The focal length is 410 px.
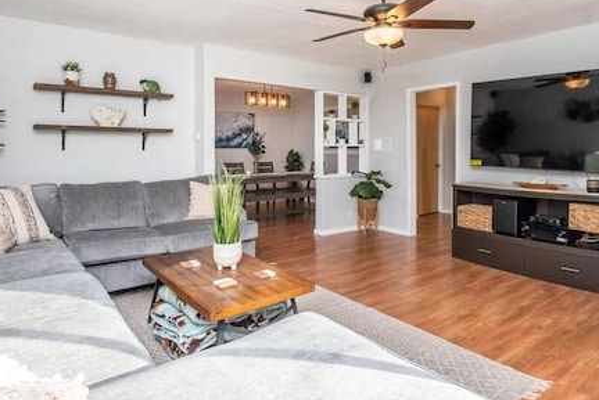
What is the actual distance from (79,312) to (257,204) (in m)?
5.55

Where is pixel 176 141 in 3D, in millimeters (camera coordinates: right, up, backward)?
(-1428, 704, -4974)

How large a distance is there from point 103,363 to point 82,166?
3.38 metres

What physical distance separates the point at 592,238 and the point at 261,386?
11.6 feet

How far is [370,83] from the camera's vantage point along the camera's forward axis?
6114 millimetres

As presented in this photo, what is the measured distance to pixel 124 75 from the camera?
4537 mm

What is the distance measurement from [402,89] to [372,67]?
596 millimetres

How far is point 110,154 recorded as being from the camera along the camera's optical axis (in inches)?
181

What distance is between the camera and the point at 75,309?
6.83ft

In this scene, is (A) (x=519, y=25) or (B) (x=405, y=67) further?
(B) (x=405, y=67)

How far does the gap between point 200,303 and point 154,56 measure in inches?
137

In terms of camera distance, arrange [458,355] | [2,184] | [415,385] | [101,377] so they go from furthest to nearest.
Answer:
[2,184], [458,355], [101,377], [415,385]

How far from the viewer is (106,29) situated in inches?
166

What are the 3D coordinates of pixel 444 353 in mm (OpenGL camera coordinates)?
(856, -894, -2442)

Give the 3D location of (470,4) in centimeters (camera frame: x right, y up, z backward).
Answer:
(140, 160, -316)

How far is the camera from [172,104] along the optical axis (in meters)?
4.88

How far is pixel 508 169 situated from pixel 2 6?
508cm

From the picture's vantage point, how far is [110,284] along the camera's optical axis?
11.5 ft

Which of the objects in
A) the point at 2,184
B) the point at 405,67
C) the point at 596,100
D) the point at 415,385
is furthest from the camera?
the point at 405,67

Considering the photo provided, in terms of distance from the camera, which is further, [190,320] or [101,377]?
[190,320]

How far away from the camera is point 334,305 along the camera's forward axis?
324 cm

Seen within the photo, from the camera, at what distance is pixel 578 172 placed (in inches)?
148

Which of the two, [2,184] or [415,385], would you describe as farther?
[2,184]
